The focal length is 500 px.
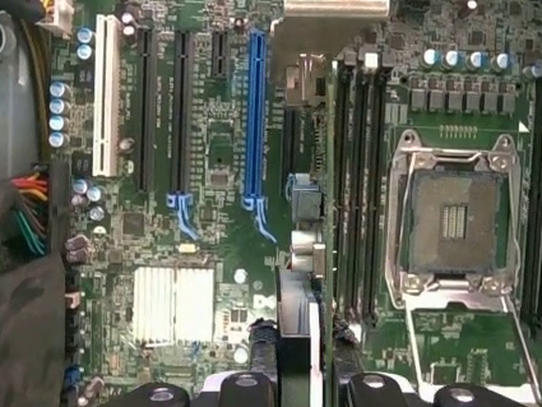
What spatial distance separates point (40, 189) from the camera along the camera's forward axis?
254 millimetres

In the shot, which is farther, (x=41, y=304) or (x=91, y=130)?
(x=91, y=130)

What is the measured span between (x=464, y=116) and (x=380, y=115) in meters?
0.049

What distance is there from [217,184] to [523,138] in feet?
0.581

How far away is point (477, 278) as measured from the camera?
0.290 meters

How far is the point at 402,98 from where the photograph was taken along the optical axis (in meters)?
0.282

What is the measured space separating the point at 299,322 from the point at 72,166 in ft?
0.620

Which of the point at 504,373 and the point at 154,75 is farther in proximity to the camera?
the point at 504,373

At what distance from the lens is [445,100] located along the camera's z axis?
280mm

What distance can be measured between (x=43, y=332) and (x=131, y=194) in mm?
84

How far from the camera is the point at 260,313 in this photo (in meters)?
0.292

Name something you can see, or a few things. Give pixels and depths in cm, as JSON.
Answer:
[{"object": "processor socket", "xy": [457, 220], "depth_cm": 28.8}, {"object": "gpu", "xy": [300, 320], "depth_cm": 14.2}]

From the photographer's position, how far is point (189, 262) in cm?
28.7

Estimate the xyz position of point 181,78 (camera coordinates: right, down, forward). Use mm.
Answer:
(-49, -69, 275)

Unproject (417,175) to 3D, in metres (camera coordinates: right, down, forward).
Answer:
(0.083, -0.016, 0.283)

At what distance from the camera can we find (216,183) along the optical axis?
0.283 meters

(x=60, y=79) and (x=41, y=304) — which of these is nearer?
(x=41, y=304)

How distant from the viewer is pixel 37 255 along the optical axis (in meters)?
0.252
